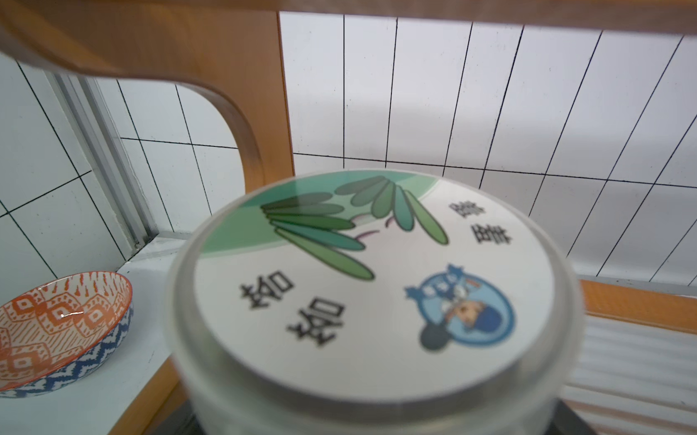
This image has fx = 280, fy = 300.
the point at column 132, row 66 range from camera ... 7.4 centimetres
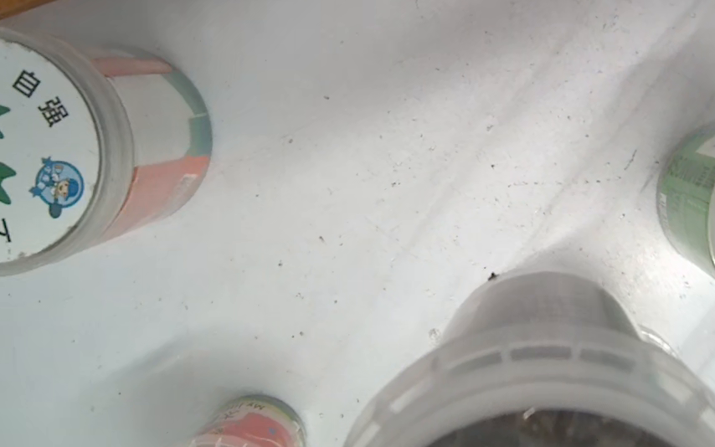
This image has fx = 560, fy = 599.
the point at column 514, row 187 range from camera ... 29.7 centimetres
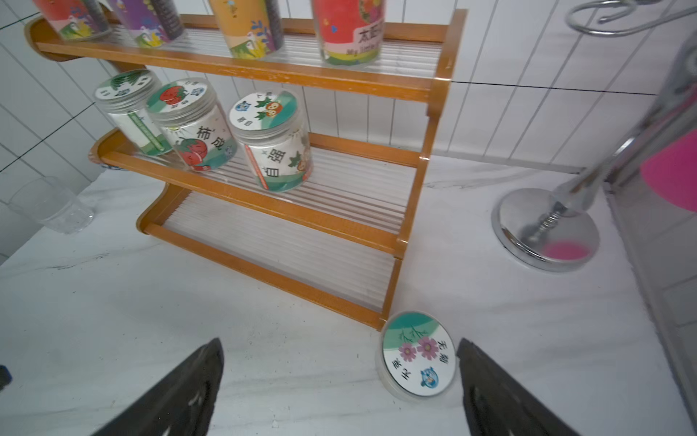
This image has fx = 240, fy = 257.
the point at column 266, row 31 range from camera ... 21.2 centimetres
